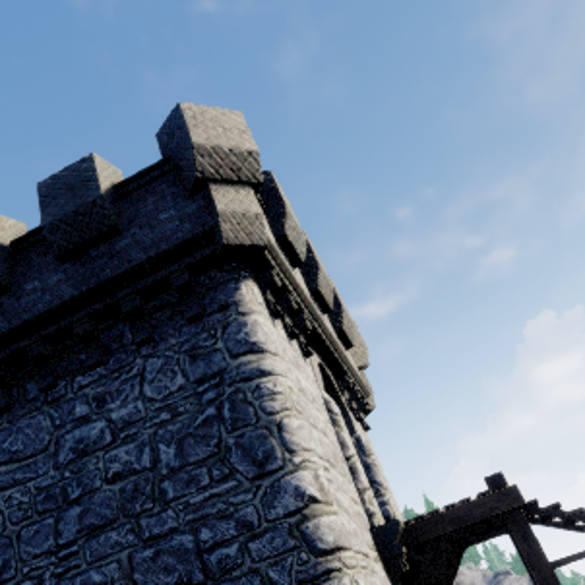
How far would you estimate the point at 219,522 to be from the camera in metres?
8.79

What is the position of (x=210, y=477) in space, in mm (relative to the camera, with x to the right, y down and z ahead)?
(-1261, 2775, 9128)

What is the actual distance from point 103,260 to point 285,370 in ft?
13.0

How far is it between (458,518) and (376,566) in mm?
1851

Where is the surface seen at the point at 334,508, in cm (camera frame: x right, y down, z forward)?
(54, 305, 879)

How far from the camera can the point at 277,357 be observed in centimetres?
1006

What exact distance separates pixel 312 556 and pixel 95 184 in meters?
7.39

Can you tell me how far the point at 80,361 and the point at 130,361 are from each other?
1.08 meters

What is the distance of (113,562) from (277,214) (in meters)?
7.43

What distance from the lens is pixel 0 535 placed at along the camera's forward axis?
972 cm

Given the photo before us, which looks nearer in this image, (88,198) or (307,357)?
(88,198)

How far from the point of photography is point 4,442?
1052cm

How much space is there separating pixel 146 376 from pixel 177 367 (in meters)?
0.59

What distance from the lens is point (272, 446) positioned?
9071 millimetres

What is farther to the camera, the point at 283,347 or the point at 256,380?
the point at 283,347

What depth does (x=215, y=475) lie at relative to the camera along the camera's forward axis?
9.11m

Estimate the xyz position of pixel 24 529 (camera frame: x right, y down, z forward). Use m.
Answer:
(-4.40, 3.89, 9.65)

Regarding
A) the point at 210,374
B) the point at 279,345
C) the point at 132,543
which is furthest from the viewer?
the point at 279,345

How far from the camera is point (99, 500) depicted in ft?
31.1

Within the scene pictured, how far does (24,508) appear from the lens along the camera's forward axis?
9.82 meters

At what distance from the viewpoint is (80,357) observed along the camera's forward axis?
10.9 m

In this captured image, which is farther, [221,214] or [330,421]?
[330,421]

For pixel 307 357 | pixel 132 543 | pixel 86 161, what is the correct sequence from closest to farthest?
pixel 132 543, pixel 86 161, pixel 307 357
